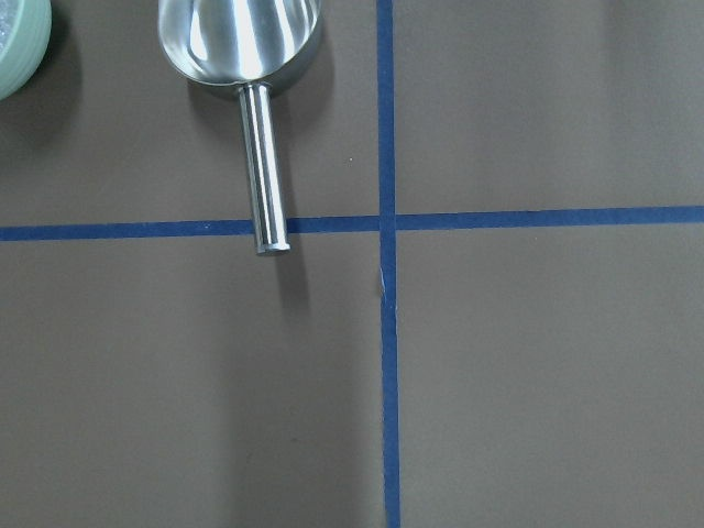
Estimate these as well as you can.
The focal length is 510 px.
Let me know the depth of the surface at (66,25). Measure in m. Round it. Around 0.34 meters
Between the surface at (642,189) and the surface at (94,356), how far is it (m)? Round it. Around 0.37 meters
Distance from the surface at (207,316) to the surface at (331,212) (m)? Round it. Around 0.11 meters
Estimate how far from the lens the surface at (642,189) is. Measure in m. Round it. Around 0.30 meters
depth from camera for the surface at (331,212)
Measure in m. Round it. Around 0.32 meters
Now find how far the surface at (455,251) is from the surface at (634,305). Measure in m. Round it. Around 0.11 meters
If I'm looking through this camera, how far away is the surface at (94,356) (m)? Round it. Around 0.34 meters
